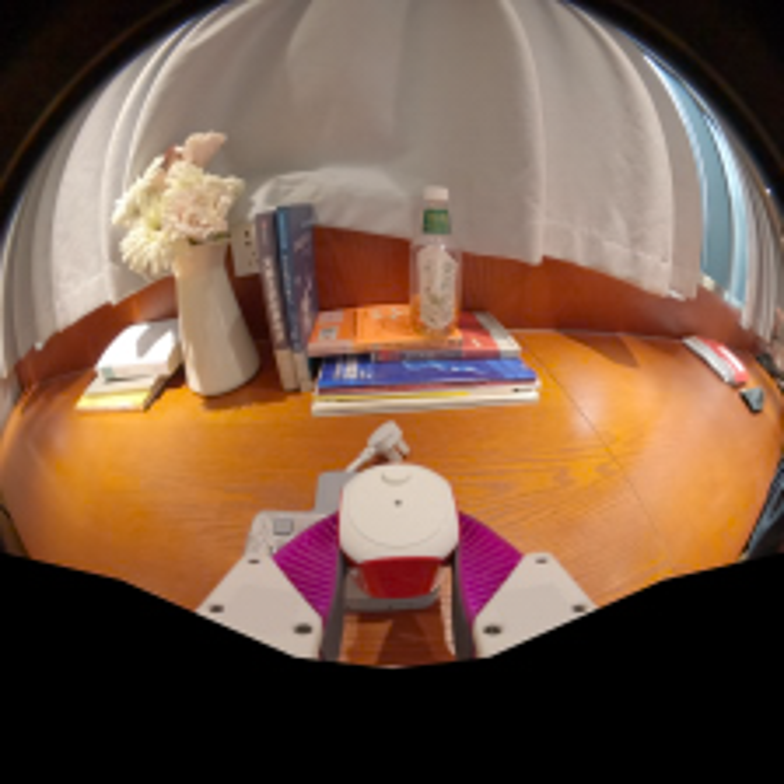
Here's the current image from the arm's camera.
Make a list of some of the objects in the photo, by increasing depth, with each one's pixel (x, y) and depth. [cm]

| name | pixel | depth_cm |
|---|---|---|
| gray power strip | [271, 530] | 19.9 |
| book | [264, 225] | 27.7 |
| white power plug | [386, 442] | 28.2 |
| book | [295, 222] | 31.6 |
| clear plastic bottle | [435, 260] | 34.5 |
| book | [460, 397] | 36.9 |
| white vase | [218, 351] | 37.5 |
| book | [355, 372] | 39.3 |
| wall socket | [243, 243] | 39.5 |
| book | [148, 348] | 40.5 |
| book | [369, 327] | 43.8 |
| book | [484, 337] | 43.9 |

